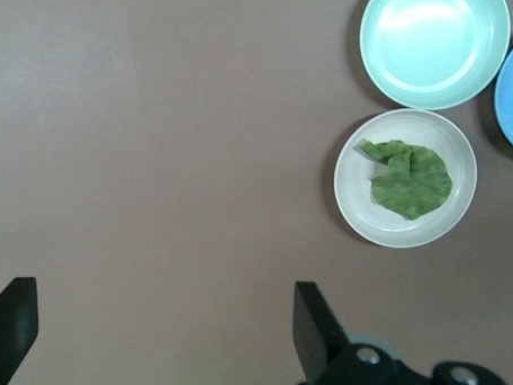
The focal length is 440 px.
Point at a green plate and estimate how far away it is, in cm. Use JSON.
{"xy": [435, 19], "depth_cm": 59.1}
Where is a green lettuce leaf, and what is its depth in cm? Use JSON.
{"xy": [416, 186], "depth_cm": 61.7}
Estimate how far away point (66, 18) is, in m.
0.604
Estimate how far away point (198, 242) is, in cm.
64.6
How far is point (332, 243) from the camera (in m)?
0.643
